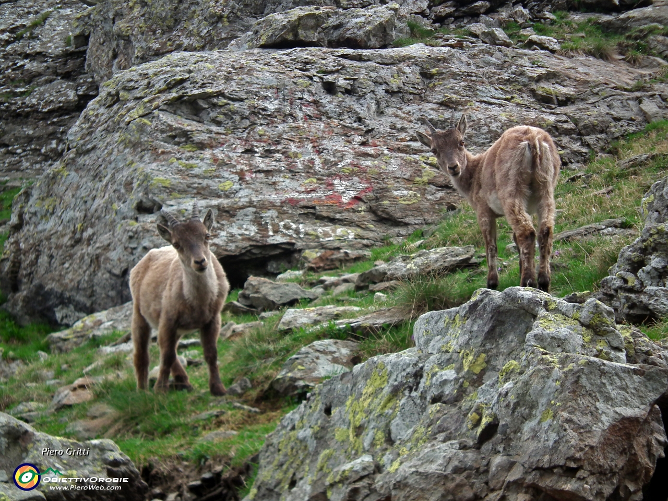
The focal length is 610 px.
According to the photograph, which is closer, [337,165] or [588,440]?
[588,440]

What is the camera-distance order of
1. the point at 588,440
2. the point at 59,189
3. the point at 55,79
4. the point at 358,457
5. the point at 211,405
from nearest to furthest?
1. the point at 588,440
2. the point at 358,457
3. the point at 211,405
4. the point at 59,189
5. the point at 55,79

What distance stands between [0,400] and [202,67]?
32.0 feet

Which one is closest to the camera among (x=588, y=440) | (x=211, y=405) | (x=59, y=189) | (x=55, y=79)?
(x=588, y=440)

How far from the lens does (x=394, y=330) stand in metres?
6.96

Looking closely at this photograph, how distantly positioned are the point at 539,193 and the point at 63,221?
37.9 feet

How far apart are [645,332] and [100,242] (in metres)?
11.7

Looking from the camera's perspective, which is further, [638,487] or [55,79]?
[55,79]

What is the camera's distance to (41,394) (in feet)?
30.3

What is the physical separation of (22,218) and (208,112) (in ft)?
19.6

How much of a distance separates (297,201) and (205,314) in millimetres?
6196

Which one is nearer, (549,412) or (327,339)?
(549,412)

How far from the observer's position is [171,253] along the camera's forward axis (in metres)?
9.07

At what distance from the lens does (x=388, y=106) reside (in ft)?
53.1

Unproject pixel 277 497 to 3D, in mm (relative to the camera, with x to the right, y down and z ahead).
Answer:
(-361, 1589, 3930)

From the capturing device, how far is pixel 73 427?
7094mm

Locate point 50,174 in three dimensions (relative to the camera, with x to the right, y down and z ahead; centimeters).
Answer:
(-742, -200, 1599)

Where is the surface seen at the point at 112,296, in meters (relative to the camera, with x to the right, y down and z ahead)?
(-4.82, 1.00, 13.30)

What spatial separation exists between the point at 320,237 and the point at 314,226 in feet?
1.04

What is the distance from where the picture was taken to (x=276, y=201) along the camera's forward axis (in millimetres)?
13477

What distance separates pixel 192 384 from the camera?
804 centimetres

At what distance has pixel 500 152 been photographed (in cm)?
872

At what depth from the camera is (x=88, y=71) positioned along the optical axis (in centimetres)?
2444
